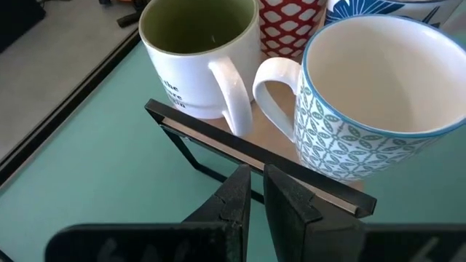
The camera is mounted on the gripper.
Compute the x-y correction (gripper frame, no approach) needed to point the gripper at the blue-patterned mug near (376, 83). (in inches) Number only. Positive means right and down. 3.3, -1.3
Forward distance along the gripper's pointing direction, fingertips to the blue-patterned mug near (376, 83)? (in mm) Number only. 63
